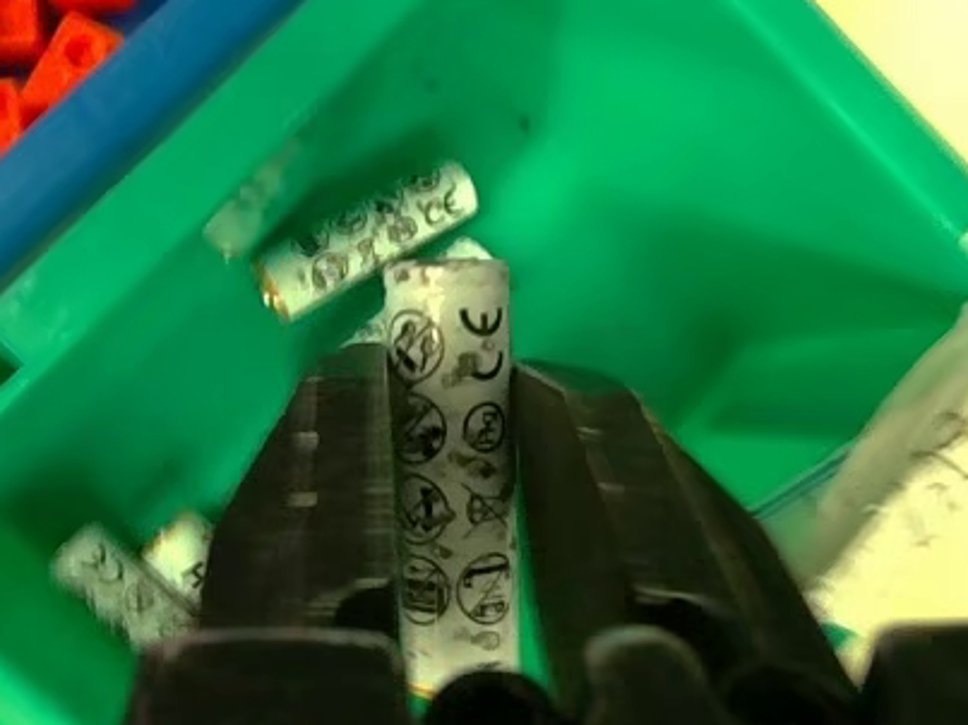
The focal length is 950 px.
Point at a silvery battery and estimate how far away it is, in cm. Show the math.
Position in the image: (390, 224)
Endpoints: (262, 293), (475, 187)
Size in the image = √((475 - 262)² + (293 - 187)²) = 238 px
Actual size ≈ 4.8 cm
Distance = focal length × actual size / size in the image = 950 × 4.8 / 238 = 19.2 cm
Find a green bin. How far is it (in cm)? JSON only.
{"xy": [599, 13], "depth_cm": 14.9}
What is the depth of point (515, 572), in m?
0.114
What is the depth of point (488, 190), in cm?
19.7
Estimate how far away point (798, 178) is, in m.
0.141
